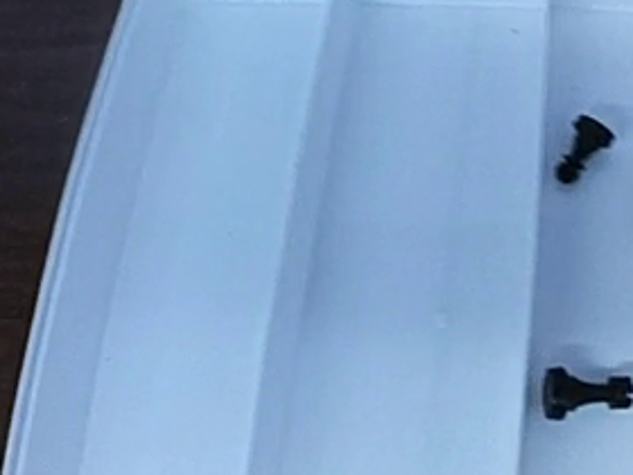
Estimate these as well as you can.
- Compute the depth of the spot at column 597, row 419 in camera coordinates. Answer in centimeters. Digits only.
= 23.6
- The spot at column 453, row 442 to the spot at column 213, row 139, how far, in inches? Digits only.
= 5.9
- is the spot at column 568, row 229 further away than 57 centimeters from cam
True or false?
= false
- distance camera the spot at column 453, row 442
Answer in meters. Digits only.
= 0.246
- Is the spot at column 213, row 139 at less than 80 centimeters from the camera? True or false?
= true
